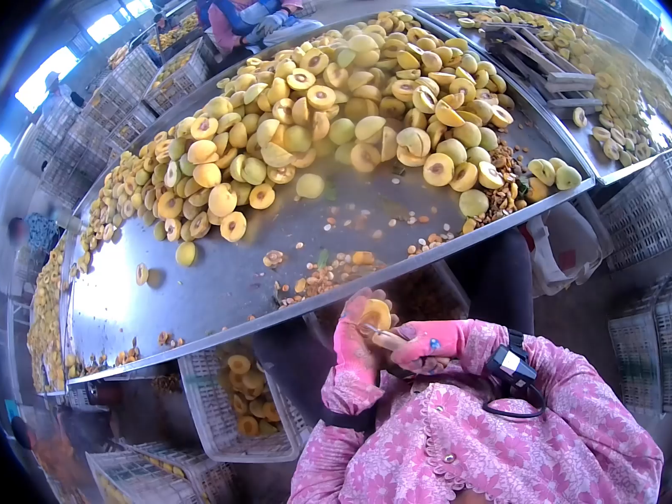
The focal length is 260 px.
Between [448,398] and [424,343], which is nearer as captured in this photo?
[448,398]

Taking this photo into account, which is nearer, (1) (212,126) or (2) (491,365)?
(2) (491,365)

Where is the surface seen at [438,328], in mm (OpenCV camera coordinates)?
(137, 102, 317)

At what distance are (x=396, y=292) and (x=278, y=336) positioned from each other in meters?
0.301

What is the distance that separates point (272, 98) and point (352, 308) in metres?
0.503

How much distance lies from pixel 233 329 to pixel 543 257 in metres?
0.720

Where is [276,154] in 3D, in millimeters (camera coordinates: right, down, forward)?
(-130, -209, 519)

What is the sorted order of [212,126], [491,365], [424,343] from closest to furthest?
[491,365], [424,343], [212,126]

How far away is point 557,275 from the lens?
44.2 cm

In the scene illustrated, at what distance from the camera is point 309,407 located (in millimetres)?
432

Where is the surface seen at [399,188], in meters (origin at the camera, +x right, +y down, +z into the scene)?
(0.132, -0.133, 0.518)

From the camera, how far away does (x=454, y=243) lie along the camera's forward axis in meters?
0.404

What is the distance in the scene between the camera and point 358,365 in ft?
1.086

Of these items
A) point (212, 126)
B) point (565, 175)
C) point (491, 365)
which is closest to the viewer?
point (491, 365)

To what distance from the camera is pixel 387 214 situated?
50.3 cm

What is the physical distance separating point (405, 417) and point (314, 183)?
485mm

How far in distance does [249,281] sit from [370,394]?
0.353m

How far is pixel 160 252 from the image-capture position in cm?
67.5

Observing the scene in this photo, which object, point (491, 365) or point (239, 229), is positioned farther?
point (239, 229)

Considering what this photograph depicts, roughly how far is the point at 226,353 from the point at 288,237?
58.3 centimetres

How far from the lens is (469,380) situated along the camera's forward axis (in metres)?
0.314

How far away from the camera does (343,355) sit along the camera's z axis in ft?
1.099

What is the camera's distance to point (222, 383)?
74.2 centimetres
